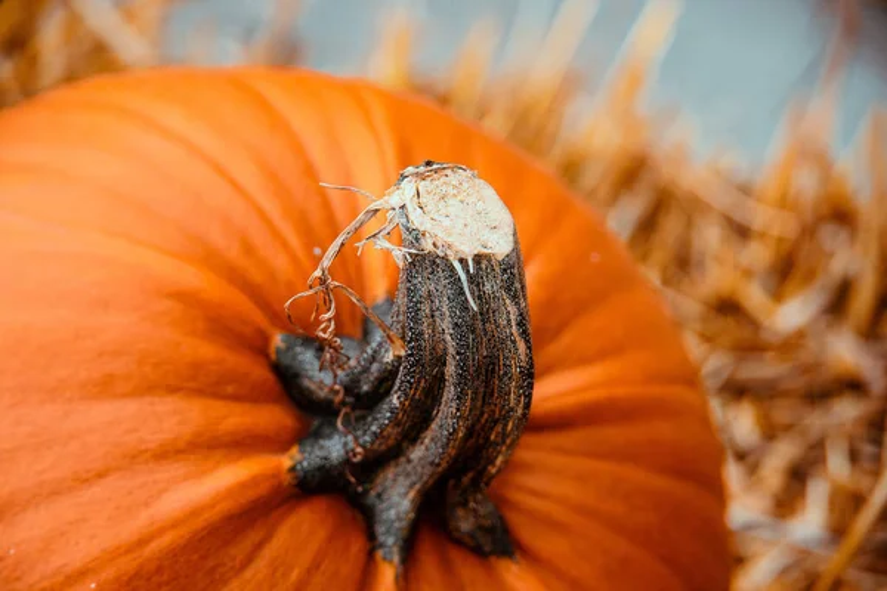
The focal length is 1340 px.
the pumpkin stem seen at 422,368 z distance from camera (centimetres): 33
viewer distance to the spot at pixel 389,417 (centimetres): 33
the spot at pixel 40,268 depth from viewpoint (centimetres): 35
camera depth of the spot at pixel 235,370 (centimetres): 35
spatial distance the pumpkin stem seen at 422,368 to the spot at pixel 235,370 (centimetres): 6
